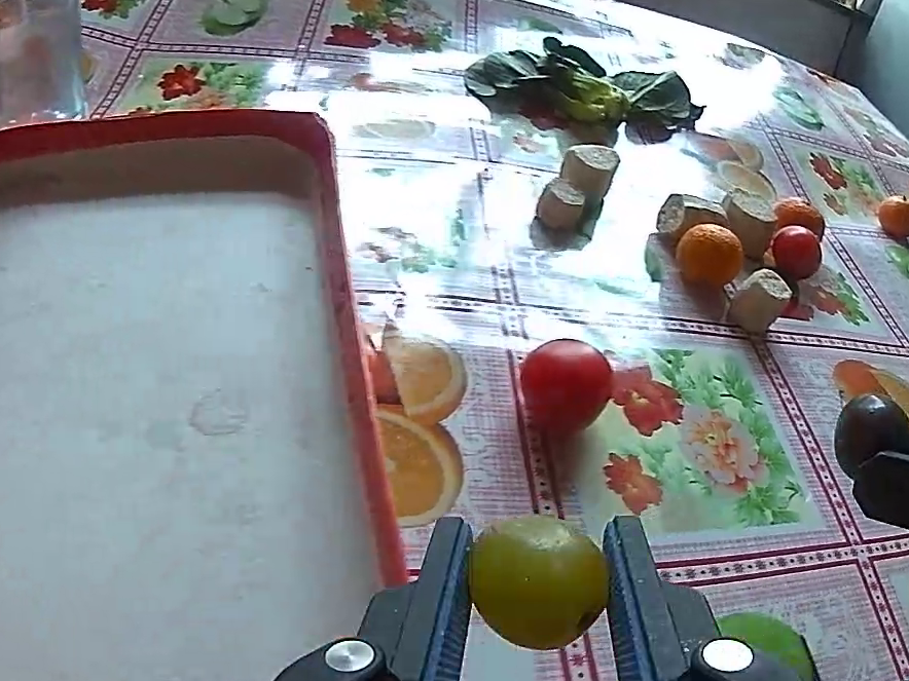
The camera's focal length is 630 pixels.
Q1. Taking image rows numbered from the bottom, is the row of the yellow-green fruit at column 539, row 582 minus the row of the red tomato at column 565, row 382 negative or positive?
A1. negative

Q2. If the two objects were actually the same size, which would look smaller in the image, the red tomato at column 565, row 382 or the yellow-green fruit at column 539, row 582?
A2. the red tomato

